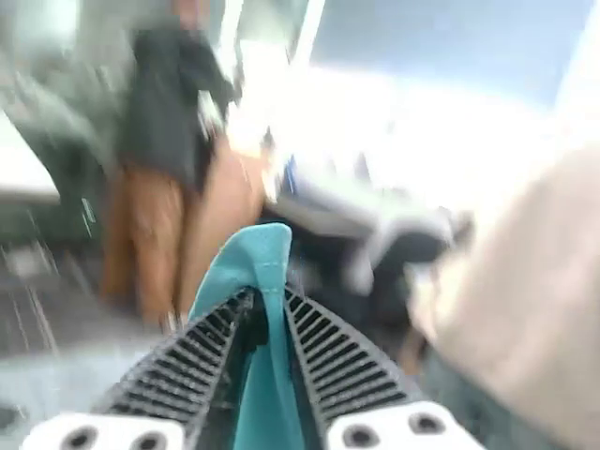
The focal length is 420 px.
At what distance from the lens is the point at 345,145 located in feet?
8.614

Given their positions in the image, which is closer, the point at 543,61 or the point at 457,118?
the point at 543,61

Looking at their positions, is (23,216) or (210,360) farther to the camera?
(23,216)

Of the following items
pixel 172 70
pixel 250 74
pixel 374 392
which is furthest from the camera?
pixel 250 74

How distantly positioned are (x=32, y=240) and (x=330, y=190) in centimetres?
148.2

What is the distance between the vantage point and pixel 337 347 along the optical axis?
9.6 cm

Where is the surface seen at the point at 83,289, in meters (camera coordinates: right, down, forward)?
(-0.942, 0.310, 1.910)

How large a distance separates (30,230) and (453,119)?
221.5 centimetres

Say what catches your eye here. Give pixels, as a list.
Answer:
- pinched teal shirt [256,254]

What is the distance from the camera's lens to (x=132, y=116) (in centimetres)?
163.2

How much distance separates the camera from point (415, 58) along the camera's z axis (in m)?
2.370

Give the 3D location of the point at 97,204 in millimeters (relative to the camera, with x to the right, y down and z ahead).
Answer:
(-1036, -78, 2249)

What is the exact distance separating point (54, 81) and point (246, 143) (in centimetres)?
105.3

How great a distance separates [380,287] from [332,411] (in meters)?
1.836

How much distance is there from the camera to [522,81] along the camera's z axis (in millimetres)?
2051

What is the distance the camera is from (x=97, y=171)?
222.1 centimetres

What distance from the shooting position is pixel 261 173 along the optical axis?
191.9 centimetres

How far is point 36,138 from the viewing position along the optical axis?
2087 millimetres
